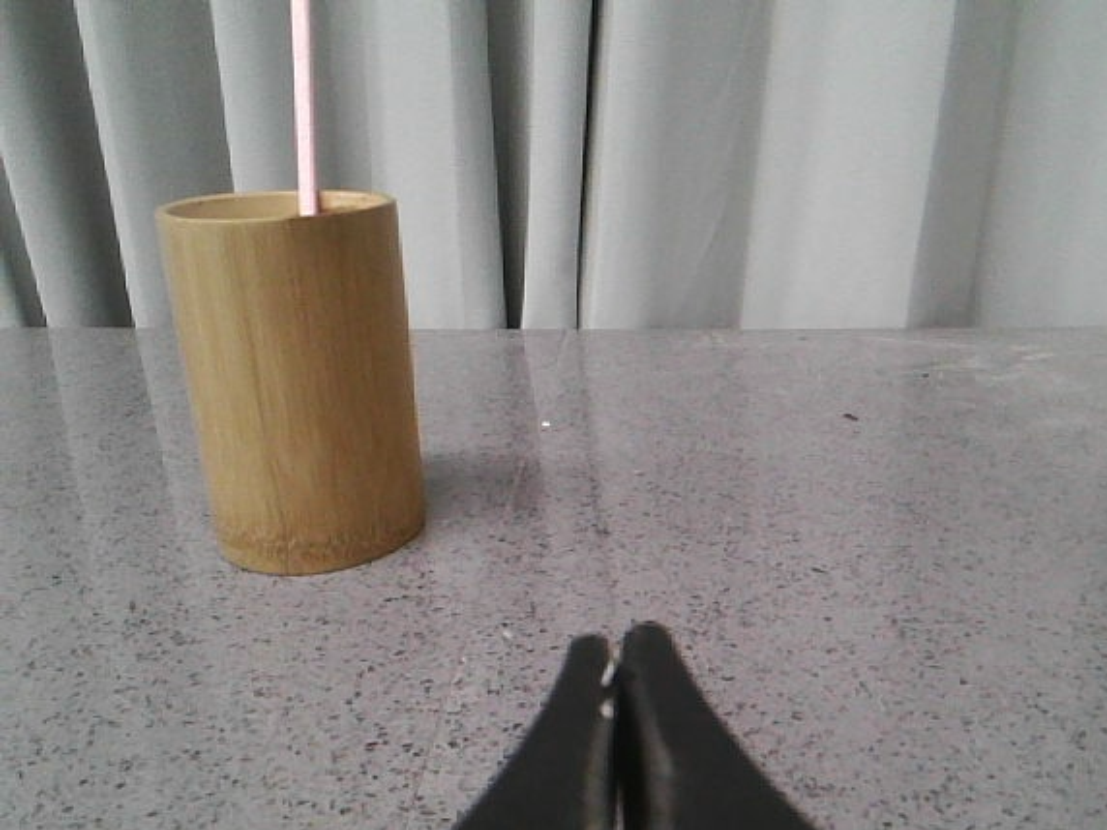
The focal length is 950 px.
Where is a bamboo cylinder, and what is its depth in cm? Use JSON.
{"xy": [291, 314], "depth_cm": 31.2}
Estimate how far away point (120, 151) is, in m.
0.661
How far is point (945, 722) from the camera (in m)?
0.268
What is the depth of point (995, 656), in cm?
29.7
